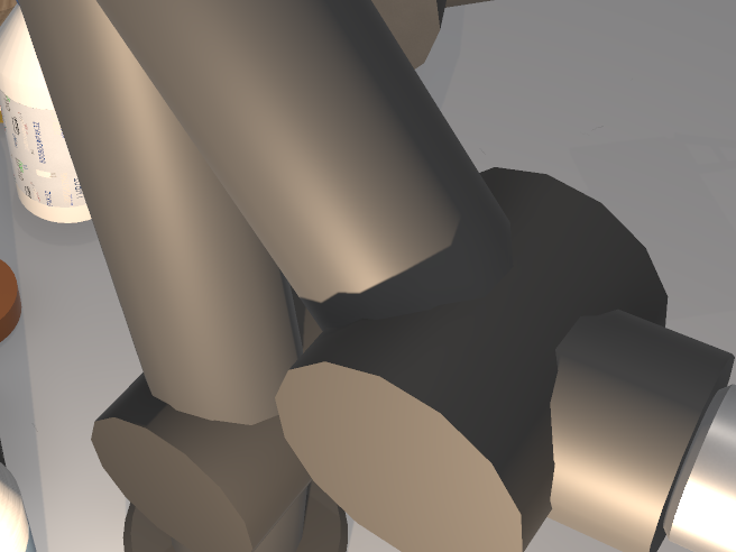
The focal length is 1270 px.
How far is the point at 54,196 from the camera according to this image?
77.3cm

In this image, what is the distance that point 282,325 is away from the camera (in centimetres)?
49.5

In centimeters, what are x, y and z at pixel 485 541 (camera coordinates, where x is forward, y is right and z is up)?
(36.2, 3.3, -7.6)

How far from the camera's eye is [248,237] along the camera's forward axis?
45.1 centimetres

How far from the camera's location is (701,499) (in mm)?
344

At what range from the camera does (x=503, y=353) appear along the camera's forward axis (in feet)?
1.139

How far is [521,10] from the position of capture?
956 mm

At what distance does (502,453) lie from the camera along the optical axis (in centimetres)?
33.6

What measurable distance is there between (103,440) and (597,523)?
0.250 m

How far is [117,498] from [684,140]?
0.463 meters

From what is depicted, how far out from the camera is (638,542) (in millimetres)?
351

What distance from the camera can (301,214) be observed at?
0.349 meters

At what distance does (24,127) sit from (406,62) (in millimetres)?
425

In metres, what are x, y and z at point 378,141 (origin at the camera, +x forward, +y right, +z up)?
(0.344, 0.003, 0.036)

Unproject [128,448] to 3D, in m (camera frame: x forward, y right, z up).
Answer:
(0.524, -0.098, -0.071)

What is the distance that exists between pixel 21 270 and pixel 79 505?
16.4cm
